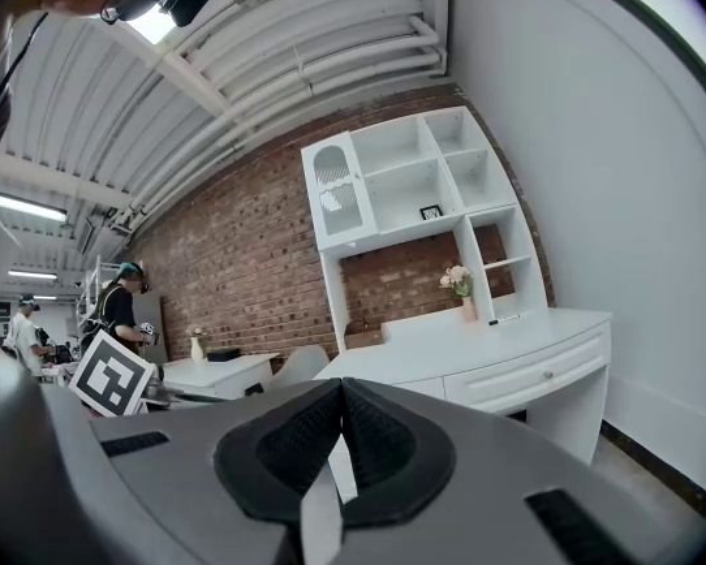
So how far away from us is the point at column 483, row 392 in this picture? No need to be exact.
Answer:
0.4 metres
What is the depth value of the point at column 513, row 176? No need to be exact.
Answer:
1.0 metres
Does the point at column 310, row 361 or the point at column 302, row 280 sit farther from the camera?
Answer:
the point at column 302, row 280
camera to the point at column 274, row 346 distance pls
No need to be exact.
Answer:
1.3 metres
Quick one: depth of the point at column 166, row 288? No need to be exact.
Answer:
1.7 metres
Depth estimate for the point at column 219, row 167, please. No need to be exact.
Answer:
1.6 metres
If you measured straight from the point at column 274, row 346 to the point at column 310, row 361 with a ruler, what would you get? No need to be exact.
Answer:
0.4 metres
